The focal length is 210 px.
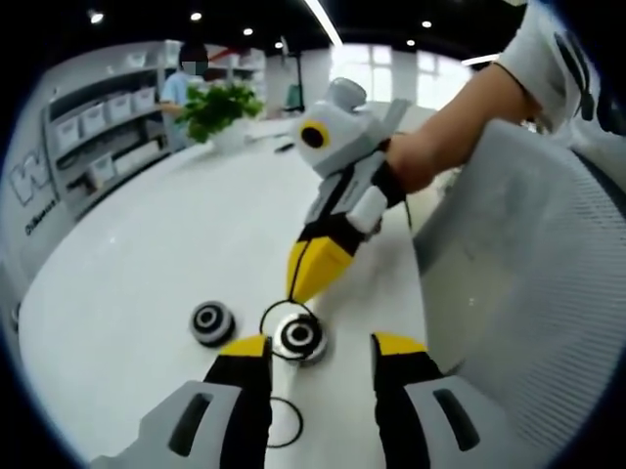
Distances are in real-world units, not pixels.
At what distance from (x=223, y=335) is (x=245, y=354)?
0.278 feet

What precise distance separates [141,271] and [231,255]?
157mm

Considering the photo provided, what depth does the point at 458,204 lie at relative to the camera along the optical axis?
19.8cm

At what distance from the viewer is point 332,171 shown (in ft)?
0.645

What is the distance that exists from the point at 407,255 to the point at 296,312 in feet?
0.466

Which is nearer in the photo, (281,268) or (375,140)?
(375,140)

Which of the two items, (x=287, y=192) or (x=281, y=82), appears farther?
(x=281, y=82)

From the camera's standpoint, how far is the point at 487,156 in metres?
0.150

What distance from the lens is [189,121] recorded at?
57.3cm

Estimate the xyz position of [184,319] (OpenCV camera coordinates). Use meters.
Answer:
(-0.137, 0.081, 0.170)

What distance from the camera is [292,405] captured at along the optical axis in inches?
4.48

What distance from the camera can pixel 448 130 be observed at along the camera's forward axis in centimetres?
17.1

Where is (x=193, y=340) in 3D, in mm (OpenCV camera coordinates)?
(-117, 94, 152)

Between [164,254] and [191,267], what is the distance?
0.237ft

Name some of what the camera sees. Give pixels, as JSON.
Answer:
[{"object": "thin rubber ring", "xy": [265, 315]}]

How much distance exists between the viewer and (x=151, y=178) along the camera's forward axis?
2.093ft

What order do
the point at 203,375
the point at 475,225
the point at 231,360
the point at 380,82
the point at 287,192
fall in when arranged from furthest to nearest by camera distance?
the point at 380,82 > the point at 287,192 > the point at 475,225 > the point at 203,375 > the point at 231,360

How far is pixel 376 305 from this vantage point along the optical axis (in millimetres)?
181
